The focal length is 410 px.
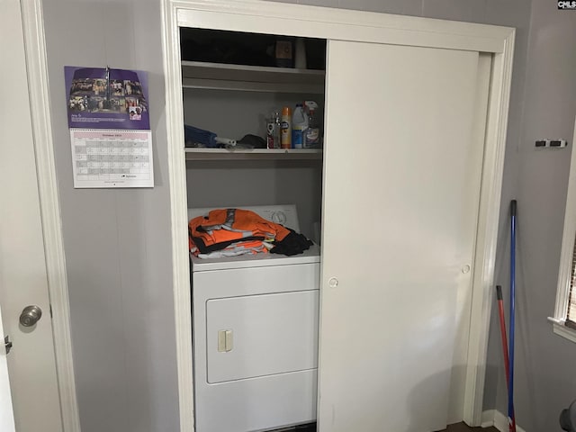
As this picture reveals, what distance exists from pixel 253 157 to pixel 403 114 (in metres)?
0.89

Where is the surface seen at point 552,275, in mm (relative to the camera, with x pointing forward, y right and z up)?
(1938, 1243, -282)

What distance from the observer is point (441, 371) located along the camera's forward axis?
2.18 metres

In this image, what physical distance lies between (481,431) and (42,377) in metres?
2.18

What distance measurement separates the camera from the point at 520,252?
2119 millimetres

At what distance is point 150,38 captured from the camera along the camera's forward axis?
151 centimetres

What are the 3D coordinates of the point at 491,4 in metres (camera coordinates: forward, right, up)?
(1.91, 0.94, 0.98)

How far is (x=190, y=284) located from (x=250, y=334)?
390 mm

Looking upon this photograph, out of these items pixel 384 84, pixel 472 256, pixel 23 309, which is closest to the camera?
pixel 23 309

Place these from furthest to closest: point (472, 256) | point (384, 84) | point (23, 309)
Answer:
point (472, 256) → point (384, 84) → point (23, 309)

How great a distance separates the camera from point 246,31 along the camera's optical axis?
63.4 inches

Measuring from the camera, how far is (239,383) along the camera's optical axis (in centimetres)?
204

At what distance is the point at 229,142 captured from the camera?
83.7 inches

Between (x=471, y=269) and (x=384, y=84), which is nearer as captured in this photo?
(x=384, y=84)

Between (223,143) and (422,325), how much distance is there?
1.39 metres

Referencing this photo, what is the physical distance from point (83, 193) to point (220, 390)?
44.6 inches

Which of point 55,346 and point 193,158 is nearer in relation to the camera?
point 55,346

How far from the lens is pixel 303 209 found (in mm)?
2719

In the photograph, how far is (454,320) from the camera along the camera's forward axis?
216 cm

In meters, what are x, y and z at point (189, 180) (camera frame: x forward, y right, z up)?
(2.46, -0.59, 0.21)

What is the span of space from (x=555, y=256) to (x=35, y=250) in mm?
2189

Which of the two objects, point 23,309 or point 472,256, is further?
point 472,256

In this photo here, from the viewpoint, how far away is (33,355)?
150 centimetres
